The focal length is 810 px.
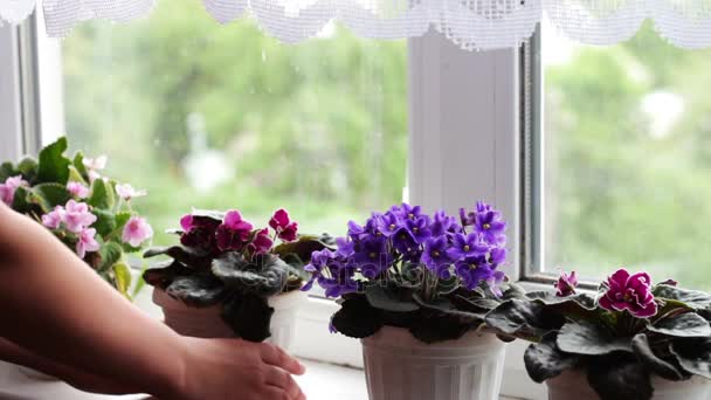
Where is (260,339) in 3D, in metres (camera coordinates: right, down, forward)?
(-0.13, 0.18, 1.07)

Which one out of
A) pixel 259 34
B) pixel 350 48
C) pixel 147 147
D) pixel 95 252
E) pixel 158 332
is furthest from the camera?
pixel 147 147

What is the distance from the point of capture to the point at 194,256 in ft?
3.74

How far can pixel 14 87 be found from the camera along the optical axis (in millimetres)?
1790

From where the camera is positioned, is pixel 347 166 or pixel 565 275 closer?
pixel 565 275

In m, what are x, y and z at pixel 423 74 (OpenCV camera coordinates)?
(0.10, -0.19, 1.24)

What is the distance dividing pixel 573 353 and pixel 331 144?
1.05m

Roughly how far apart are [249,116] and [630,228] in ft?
3.70

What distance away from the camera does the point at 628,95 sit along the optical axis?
4.61ft

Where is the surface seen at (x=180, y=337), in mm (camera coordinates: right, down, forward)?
(-195, 153, 906)

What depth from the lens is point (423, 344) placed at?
924 millimetres

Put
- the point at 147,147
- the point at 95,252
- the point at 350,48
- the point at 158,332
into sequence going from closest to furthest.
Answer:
the point at 158,332
the point at 95,252
the point at 350,48
the point at 147,147

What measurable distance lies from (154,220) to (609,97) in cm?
132

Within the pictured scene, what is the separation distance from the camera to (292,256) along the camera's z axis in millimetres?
1160

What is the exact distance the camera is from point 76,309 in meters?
0.77

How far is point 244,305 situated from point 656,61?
789mm

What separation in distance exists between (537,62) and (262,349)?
0.57 meters

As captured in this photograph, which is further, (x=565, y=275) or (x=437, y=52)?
(x=437, y=52)

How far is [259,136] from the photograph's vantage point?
2238 millimetres

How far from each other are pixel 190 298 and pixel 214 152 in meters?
1.33

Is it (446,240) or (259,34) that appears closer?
(446,240)

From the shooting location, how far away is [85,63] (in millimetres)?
2145

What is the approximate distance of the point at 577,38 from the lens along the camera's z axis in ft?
2.97
